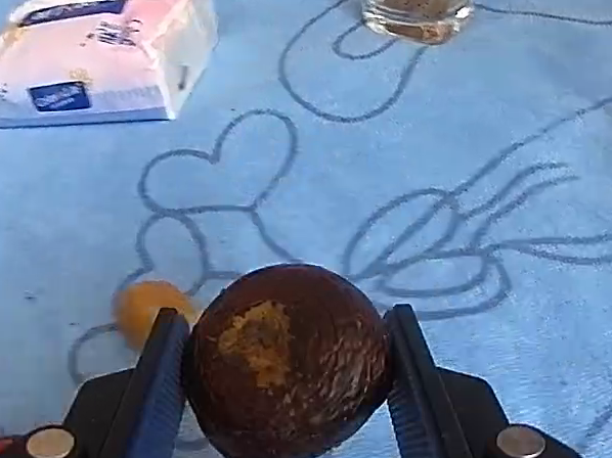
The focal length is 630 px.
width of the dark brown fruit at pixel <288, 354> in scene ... 3.8 centimeters
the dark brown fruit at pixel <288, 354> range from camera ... 10.4 centimeters
